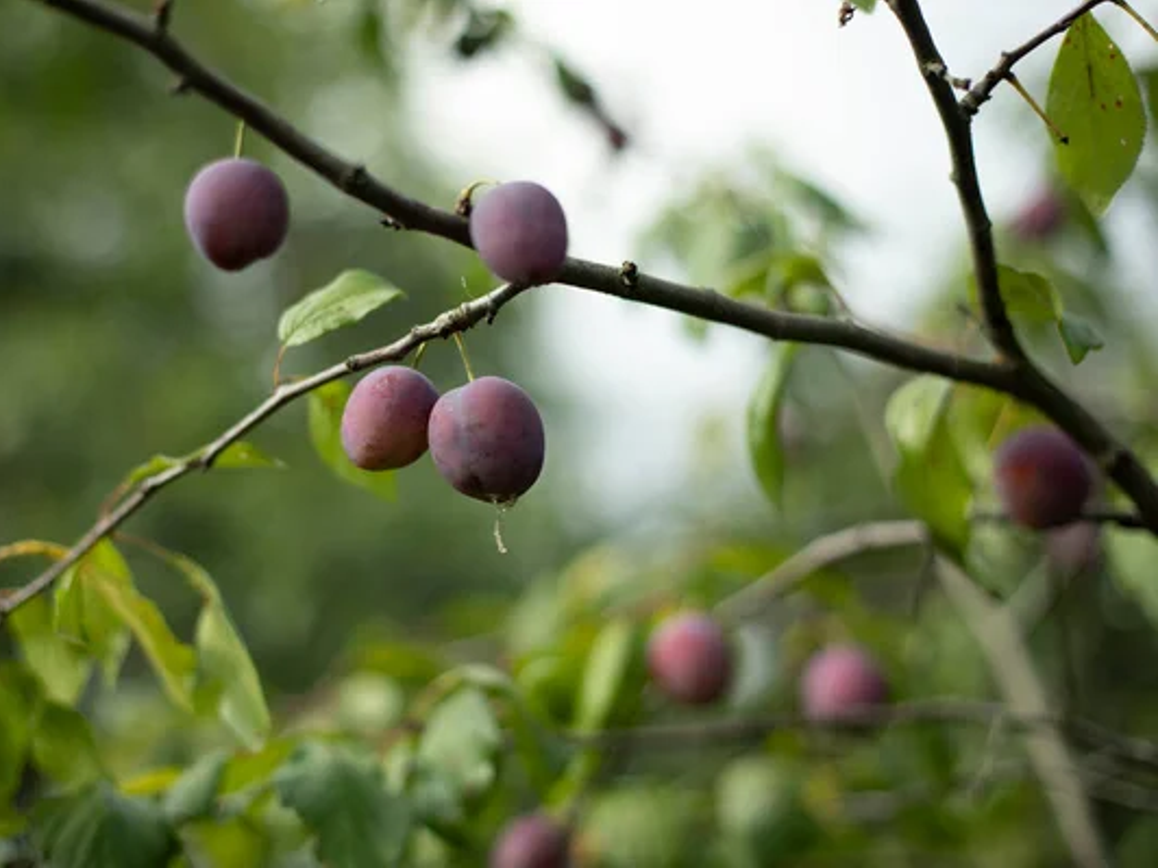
[INFO] the spot at pixel (382, 447) camera depth: 19.3 inches
[INFO] lens-to-green leaf at pixel (1095, 114) distance: 20.2 inches
[INFO] sensor-to-spot at pixel (83, 1) distance: 17.3 inches
